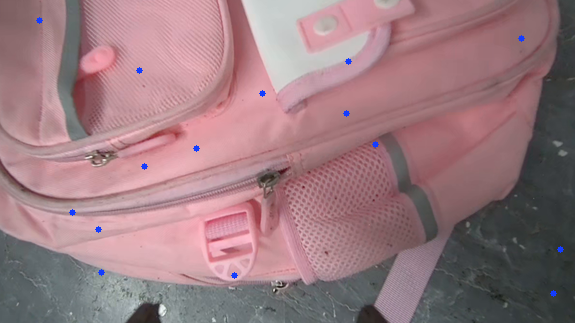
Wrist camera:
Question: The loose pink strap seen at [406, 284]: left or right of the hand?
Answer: right

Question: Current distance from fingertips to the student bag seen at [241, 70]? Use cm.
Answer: about 12.4 centimeters

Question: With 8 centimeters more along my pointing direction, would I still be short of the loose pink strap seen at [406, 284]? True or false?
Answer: true

